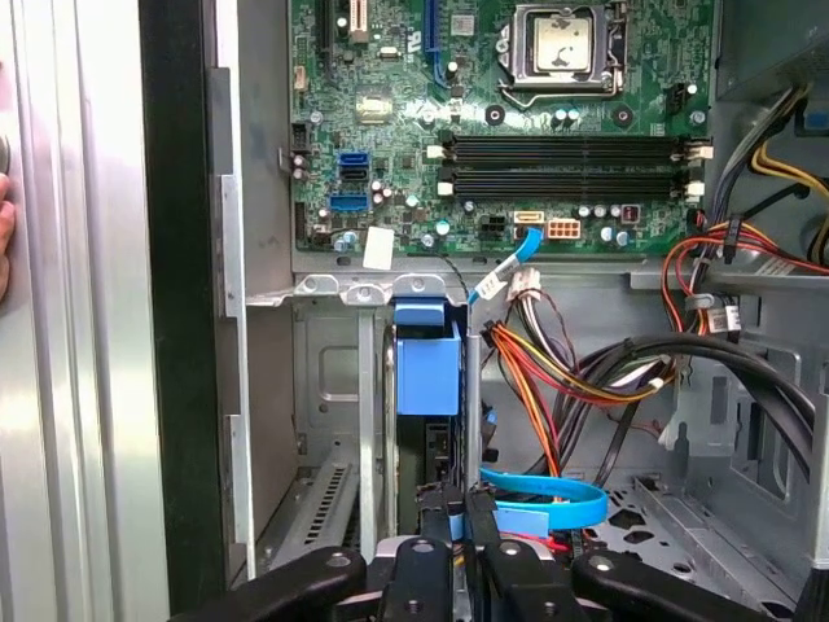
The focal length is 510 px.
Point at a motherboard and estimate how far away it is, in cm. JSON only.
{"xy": [459, 123], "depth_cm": 30.5}
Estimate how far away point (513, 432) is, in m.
0.34
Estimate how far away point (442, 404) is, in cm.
17.7
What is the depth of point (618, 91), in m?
0.30
